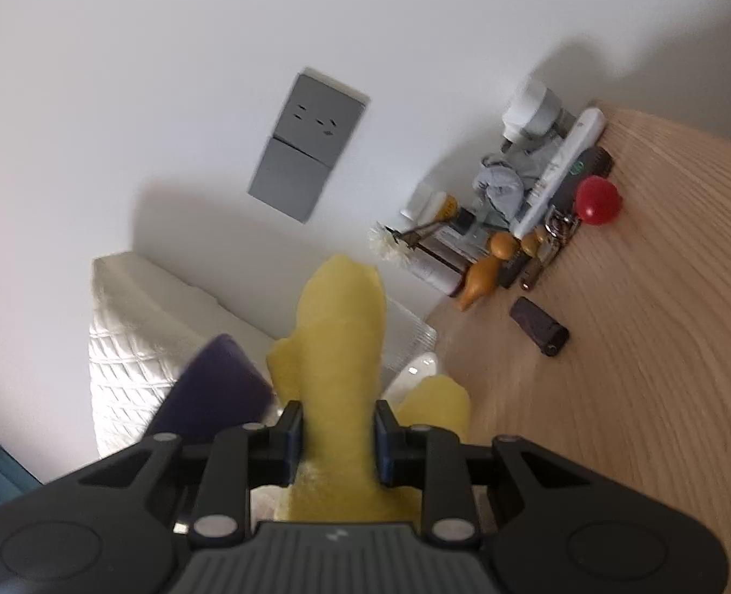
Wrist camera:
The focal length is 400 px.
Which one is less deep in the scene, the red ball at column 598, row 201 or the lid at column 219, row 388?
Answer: Looks like the lid.
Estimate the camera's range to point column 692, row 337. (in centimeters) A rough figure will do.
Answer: Maybe 13 centimeters.
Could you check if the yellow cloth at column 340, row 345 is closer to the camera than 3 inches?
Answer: no
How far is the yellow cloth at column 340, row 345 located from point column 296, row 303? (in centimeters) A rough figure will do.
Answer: Best guess: 46 centimeters.
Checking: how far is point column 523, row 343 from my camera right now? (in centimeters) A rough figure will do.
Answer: Its depth is about 28 centimeters.
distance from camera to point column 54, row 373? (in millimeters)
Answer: 875 millimeters, roughly.
